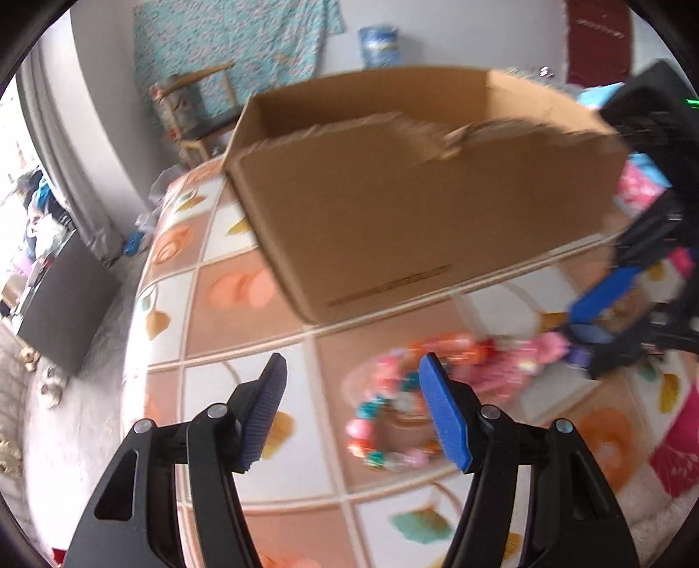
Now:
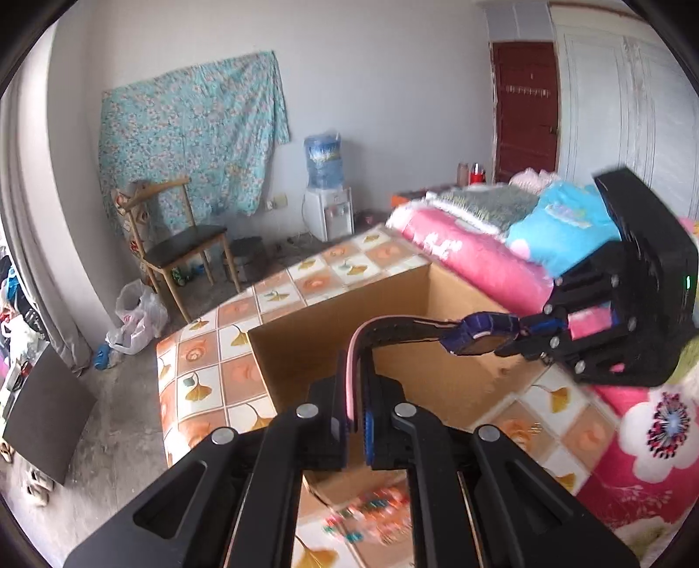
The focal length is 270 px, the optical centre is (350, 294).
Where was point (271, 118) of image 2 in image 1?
[322, 10]
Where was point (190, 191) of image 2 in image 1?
[234, 79]
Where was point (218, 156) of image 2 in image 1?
[264, 46]
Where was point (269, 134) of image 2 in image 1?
[320, 24]
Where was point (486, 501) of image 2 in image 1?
on the gripper
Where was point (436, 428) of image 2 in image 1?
on the gripper
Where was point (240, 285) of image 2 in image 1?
hidden
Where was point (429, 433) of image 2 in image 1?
on the gripper
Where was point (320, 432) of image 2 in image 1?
on the gripper
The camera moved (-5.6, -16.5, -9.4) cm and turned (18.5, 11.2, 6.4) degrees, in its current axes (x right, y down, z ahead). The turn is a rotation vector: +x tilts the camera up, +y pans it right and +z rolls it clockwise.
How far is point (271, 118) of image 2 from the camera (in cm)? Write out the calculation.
Same point in image 1: (322, 10)
Lens distortion: too large to triangulate
Estimated depth ~ 146.5 cm
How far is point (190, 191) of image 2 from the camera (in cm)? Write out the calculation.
Same point in image 1: (234, 79)
Lens distortion: too large to triangulate
Estimated depth ~ 147.3 cm
